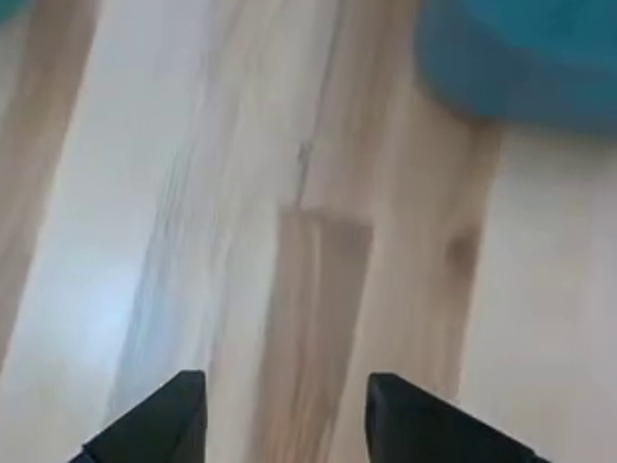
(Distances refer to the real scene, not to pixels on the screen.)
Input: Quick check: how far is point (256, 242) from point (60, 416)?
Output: 4 inches
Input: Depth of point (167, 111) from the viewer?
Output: 10 inches
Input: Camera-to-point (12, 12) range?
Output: 10 inches
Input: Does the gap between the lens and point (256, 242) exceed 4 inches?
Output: yes
